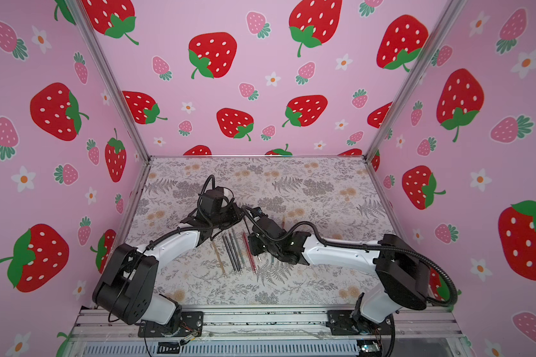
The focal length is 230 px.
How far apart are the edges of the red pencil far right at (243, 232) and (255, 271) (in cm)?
15.7
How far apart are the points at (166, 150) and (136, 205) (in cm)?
33.7
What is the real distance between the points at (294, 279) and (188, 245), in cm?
45.5
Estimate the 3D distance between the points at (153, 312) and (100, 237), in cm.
49.2
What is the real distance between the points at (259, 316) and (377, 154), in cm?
97.0
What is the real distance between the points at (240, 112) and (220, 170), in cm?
30.5
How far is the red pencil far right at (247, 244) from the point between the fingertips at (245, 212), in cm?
14.1
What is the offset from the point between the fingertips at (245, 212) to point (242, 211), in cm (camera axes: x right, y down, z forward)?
-1.2, -0.3, -0.5
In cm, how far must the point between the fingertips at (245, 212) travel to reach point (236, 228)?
13.3
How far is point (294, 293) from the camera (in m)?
0.82
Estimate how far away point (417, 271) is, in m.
0.50
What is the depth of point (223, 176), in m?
1.16
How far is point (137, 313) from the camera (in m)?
0.44
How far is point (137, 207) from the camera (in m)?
1.05
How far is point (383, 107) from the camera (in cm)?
105.1
